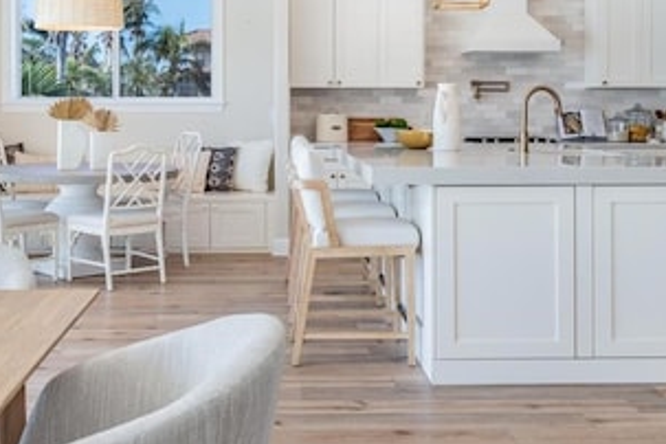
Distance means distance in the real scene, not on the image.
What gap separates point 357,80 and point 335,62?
23 cm

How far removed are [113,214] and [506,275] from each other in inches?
116

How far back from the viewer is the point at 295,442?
9.66 ft

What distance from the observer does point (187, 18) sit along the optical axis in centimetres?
727

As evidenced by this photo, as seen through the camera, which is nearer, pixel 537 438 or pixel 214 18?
pixel 537 438

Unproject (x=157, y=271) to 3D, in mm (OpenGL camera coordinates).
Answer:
(-1242, -342, -6092)

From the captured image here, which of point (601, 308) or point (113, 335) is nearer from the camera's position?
point (601, 308)

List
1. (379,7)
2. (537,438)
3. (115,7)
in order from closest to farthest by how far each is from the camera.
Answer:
1. (537,438)
2. (115,7)
3. (379,7)

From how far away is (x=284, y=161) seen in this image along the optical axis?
658 centimetres

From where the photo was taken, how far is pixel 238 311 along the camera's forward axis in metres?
4.76

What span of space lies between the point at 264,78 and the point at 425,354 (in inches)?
162

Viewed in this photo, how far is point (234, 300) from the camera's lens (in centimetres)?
518

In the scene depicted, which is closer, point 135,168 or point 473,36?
point 135,168

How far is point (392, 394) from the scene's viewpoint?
344cm

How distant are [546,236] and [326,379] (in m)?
1.07

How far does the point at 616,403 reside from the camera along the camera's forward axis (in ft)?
11.0

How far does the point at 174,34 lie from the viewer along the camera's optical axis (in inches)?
286

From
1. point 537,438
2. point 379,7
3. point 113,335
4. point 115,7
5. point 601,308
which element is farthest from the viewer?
point 379,7

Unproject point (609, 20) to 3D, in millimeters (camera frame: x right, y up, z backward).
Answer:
(2256, 1646, -7009)

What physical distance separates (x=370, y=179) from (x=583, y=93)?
445 cm

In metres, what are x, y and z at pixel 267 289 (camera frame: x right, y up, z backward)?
(-0.42, -0.42, -5.50)

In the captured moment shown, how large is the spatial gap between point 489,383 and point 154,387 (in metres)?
2.31

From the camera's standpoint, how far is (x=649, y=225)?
3486 mm
